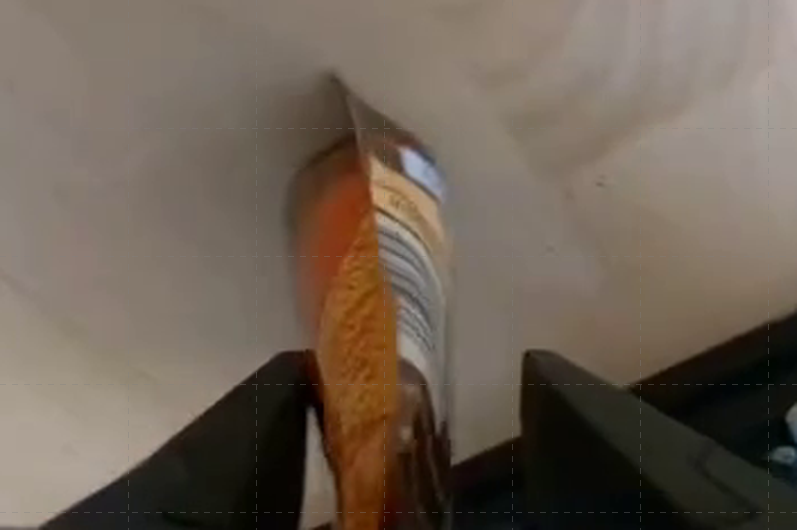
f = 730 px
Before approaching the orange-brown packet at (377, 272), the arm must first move 0.6 cm left and 2.0 cm up.
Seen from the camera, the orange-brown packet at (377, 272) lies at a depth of 9.5 cm.
